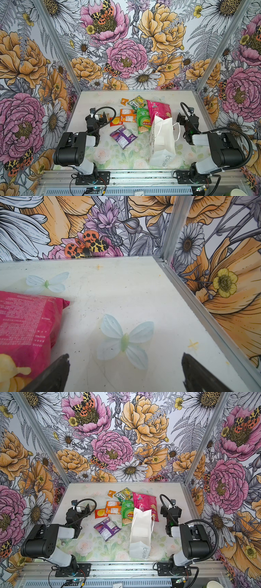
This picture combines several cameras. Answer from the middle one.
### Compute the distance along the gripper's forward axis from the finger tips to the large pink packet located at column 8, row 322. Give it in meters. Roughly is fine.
0.05 m

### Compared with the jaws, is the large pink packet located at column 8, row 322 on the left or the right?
Left

